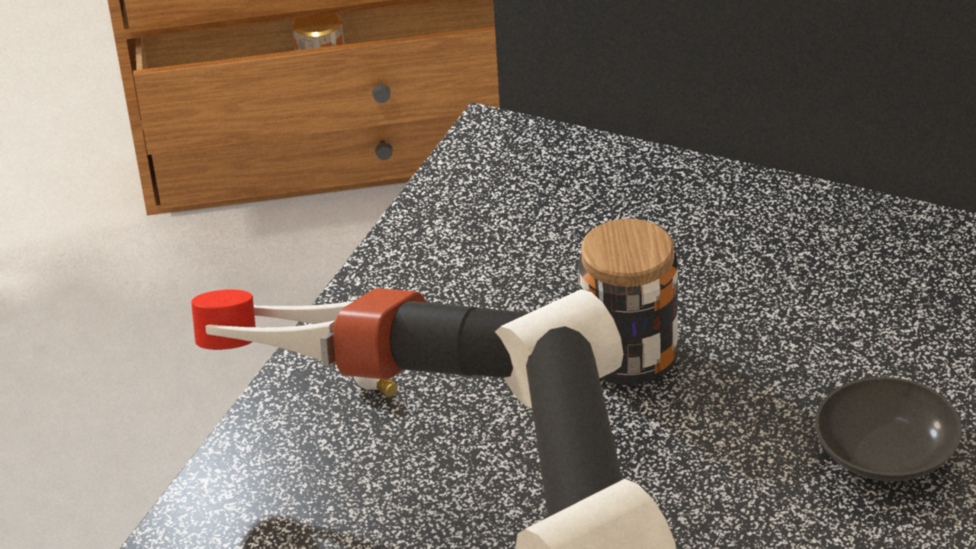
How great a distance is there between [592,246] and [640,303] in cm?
6.5

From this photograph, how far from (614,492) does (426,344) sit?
39.5 cm

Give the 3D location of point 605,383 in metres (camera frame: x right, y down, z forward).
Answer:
(0.102, 0.095, 1.979)

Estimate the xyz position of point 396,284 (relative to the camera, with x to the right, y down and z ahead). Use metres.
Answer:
(-0.085, 0.009, 2.101)

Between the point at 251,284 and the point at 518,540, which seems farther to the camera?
the point at 251,284

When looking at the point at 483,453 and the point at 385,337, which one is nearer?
the point at 385,337

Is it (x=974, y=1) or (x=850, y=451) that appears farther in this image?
(x=974, y=1)

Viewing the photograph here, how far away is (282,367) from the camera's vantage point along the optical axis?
79.41 inches

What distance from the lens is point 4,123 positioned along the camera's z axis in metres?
3.702

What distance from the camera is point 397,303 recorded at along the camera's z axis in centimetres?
178.3

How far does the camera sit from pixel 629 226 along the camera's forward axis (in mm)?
1944

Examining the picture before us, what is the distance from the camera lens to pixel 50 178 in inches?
140.80

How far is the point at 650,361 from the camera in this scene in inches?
76.96

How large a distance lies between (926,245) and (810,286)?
12.4 cm

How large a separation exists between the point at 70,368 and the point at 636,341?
1468mm

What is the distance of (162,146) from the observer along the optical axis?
10.826 ft

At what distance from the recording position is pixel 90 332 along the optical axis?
3275mm

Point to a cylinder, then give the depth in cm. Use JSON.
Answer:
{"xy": [223, 315], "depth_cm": 183.6}
